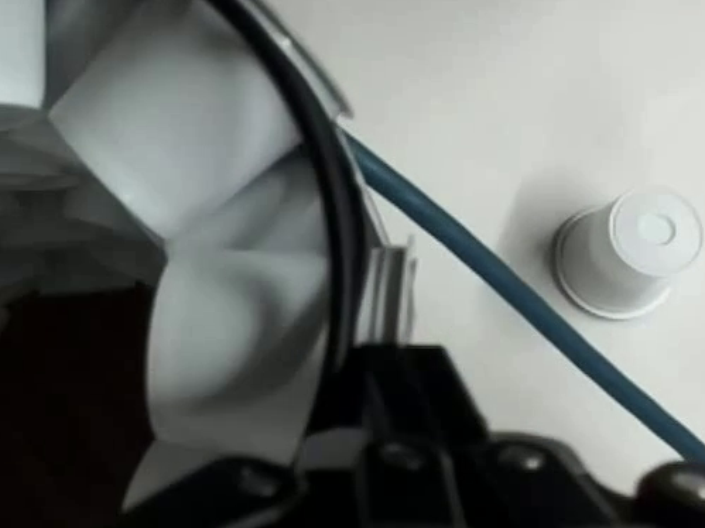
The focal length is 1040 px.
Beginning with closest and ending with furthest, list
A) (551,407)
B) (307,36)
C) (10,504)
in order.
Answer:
(10,504) → (551,407) → (307,36)

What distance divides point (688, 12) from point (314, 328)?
0.37 metres

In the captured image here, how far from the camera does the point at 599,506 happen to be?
121mm

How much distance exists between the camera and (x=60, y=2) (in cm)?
20.5

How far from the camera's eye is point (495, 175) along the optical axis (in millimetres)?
471

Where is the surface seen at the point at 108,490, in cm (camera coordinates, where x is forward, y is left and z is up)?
(37.7, 9.1, -8.5)

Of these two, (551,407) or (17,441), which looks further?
(551,407)

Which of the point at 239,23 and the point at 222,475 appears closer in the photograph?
the point at 222,475

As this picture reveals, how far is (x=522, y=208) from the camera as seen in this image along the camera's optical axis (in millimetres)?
467

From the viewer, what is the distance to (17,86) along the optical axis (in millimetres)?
195

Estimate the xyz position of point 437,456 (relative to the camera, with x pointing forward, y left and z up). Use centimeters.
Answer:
(12.9, -1.0, -2.4)

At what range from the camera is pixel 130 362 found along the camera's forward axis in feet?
1.28

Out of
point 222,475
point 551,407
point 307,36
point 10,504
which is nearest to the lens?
point 222,475

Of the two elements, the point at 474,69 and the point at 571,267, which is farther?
the point at 474,69

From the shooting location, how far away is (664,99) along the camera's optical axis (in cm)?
48.9

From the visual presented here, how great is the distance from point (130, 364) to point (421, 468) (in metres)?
0.28

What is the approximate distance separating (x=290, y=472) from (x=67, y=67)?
11.8cm

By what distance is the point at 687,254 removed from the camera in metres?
0.42

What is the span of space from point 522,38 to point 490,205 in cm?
8.2

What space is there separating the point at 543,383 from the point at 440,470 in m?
0.33

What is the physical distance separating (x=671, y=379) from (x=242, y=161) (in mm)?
303

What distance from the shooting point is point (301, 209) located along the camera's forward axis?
20.2cm

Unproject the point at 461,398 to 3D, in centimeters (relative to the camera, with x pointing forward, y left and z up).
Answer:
(14.9, -1.5, -1.9)
